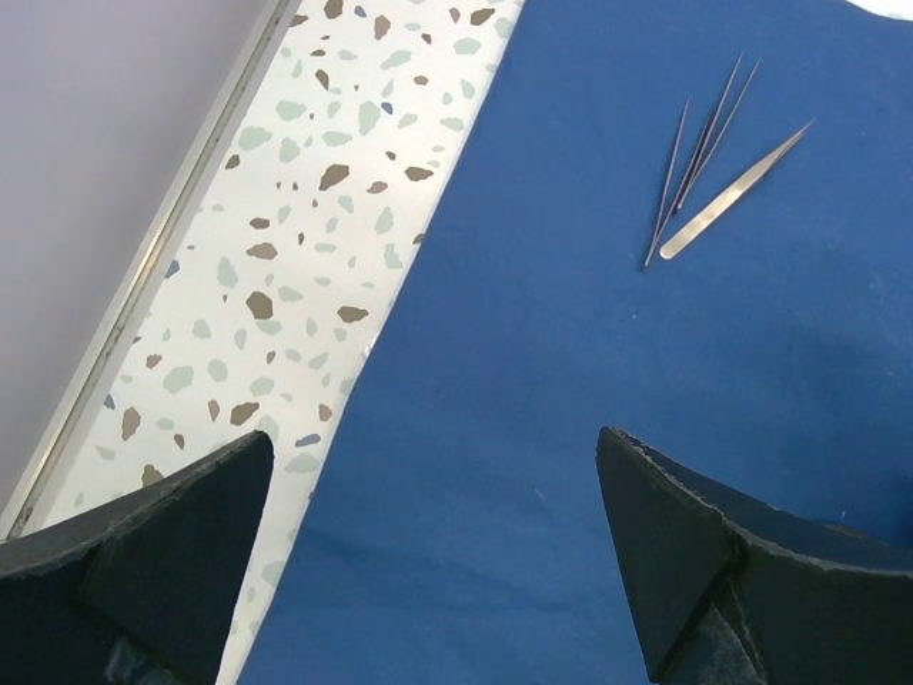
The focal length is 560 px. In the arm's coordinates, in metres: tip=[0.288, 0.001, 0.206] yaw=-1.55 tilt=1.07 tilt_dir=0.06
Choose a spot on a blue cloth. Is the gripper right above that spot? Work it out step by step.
Blue cloth: at (451, 560)
Spot straight below the gripper: (466, 458)
Gap right in the picture: about -0.008 m
Gap up in the picture: about -0.058 m
Picture right, in the arm's axes = (cos(yaw), sin(yaw)) = (cos(-1.55), sin(-1.55)) = (0.021, -1.000)
Picture up, in the arm's axes = (-sin(yaw), cos(yaw)) = (1.000, 0.021)
Move = gap right * picture right + gap up * picture up = -0.008 * (0.021, -1.000) + (-0.058) * (1.000, 0.021) = (-0.058, 0.007) m
New position = tip + move = (0.288, 0.001) + (-0.058, 0.007) = (0.230, 0.008) m
Distance to move = sqrt((-0.058)^2 + 0.007^2) = 0.058 m
Lined up (within 0.02 m)? 0.058 >= 0.02, so no
